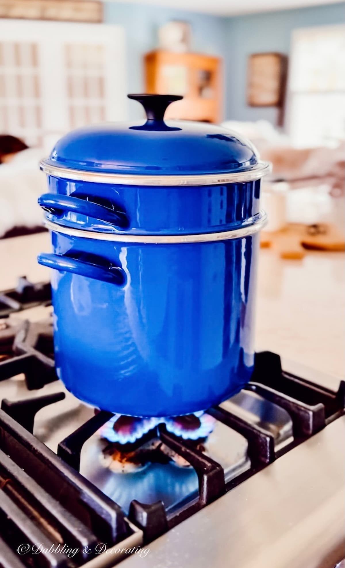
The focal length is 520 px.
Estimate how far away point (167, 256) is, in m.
0.424
